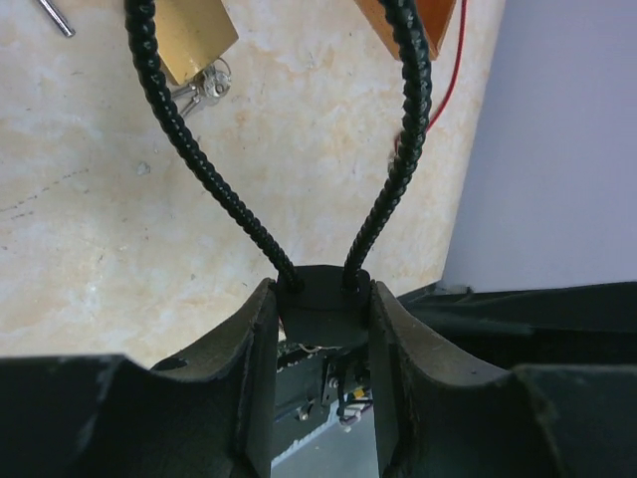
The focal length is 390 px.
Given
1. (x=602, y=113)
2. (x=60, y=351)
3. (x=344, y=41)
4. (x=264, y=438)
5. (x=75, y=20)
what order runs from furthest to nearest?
1. (x=602, y=113)
2. (x=344, y=41)
3. (x=60, y=351)
4. (x=75, y=20)
5. (x=264, y=438)

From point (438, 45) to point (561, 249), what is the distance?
0.434 metres

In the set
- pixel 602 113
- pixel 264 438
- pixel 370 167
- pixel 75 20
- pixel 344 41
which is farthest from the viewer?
pixel 602 113

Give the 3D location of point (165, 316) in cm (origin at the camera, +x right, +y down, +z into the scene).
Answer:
(-11.6, 5.6, 28.4)

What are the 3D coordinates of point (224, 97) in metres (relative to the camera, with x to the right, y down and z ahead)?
(-0.070, -0.101, 0.274)

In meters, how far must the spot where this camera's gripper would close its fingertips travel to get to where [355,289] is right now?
0.021

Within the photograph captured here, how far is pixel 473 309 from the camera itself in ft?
0.548

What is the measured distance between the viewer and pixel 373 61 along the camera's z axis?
0.399 meters

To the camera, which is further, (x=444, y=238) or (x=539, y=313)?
(x=444, y=238)

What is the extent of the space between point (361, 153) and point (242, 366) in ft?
1.221

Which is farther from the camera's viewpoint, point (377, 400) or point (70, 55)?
point (70, 55)

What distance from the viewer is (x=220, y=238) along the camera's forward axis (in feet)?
0.999

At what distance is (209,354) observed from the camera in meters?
0.079

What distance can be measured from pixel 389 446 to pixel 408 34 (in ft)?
0.294

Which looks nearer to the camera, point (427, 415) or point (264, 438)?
point (427, 415)

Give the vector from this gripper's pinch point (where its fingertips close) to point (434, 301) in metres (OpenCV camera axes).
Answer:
(0.049, 0.008, 0.024)

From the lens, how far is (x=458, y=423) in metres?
0.051

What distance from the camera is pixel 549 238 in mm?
657

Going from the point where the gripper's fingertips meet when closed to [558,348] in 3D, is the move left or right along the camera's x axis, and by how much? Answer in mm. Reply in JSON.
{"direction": "right", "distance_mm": 109}

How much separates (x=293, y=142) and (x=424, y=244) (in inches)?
14.24

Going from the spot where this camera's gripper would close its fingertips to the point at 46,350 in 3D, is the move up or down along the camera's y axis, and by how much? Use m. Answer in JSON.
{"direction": "down", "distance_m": 0.046}

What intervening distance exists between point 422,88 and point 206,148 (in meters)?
0.226

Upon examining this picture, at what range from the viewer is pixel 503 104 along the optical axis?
689 millimetres

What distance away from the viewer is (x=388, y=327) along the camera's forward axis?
9.8 centimetres

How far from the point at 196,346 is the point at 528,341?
0.160 meters

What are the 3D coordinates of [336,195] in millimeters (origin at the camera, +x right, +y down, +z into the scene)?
(14, -46, 409)

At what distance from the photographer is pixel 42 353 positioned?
0.224 meters
